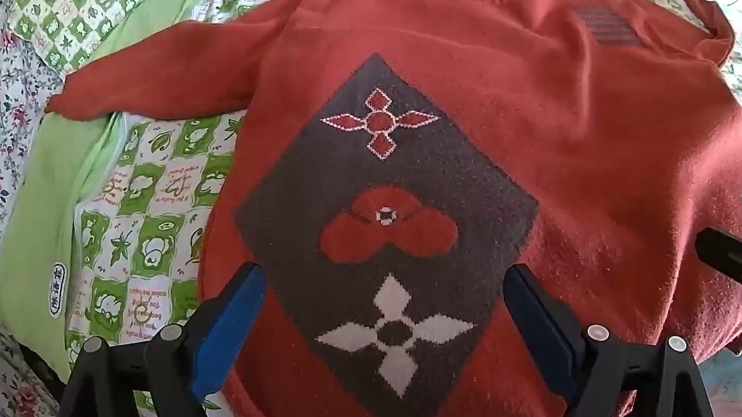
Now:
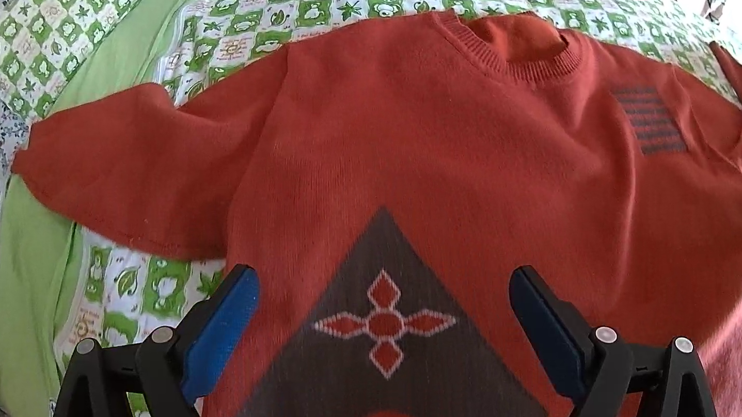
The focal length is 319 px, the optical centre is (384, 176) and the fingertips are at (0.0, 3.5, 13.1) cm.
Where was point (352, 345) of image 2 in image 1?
[352, 138]
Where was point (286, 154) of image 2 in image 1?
[303, 36]
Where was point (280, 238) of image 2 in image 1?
[296, 78]
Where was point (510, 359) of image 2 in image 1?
[491, 153]
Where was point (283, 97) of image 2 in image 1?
[300, 9]
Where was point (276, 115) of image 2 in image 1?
[295, 19]
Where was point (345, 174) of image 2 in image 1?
[347, 41]
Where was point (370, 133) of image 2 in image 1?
[367, 22]
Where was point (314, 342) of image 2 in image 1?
[319, 134]
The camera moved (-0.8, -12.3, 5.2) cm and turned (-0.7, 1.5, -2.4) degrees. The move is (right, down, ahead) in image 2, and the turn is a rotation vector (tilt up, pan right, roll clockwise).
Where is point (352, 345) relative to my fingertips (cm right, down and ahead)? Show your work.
Same point in image 1: (352, 138)
Lens distortion: too large to triangulate
Depth by eye ~ 15.7 cm
Right of the camera ~ -1.8 cm
Down from the camera ~ 9.3 cm
From the fingertips = (right, down, depth) - fingertips = (-1.8, 9.3, 15.7) - (0.0, 3.5, 13.1) = (-1.8, 5.8, 2.6) cm
Between the fingers? no
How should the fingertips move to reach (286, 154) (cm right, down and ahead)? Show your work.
Same point in image 1: (303, 36)
Lens distortion: too large to triangulate
Depth by eye ~ 20.6 cm
Right of the camera ~ -6.6 cm
Down from the camera ~ -1.4 cm
From the fingertips = (right, down, depth) - fingertips = (-6.6, -1.4, 20.6) - (0.0, 3.5, 13.1) = (-6.6, -4.9, 7.5) cm
Between the fingers? no
